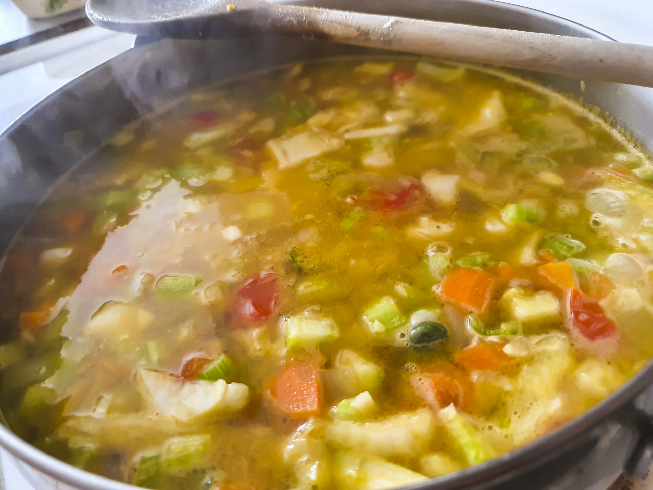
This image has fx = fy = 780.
Between the white cabbage piece at pixel [190, 394] and the chopped leek at pixel [172, 459], how far is it? Use centimeters. Tell me briefly.
Answer: ~2.2 cm
quick check: the chopped leek at pixel [172, 459] or point [507, 139] closer to cam? Tell me briefly.
Answer: It's the chopped leek at pixel [172, 459].
Would you say the red tomato piece at pixel [394, 196] is behind the green olive, depth-wise, from the camera's view?
Answer: Yes.
Estimate how far from the lens the white cabbage piece at pixel [190, 394] is. Use centimeters. Tell me briefly.
Answer: 25.2 cm or so.
Work out how far the green olive at pixel [428, 332] is from the red tomato piece at pixel [394, 196]. Use centimeters. Tell me briefly.
Answer: Somewhere around 7.6 cm.
Distance of point [429, 204] from the lens? Use centimeters. Tell me briefly.
Answer: Close to 31.4 cm.
What's the difference between how far point [582, 126] is and how far point [527, 50] is from the camera? Use centimeters. Tell me briefly.
Answer: Around 6.9 cm, I think.
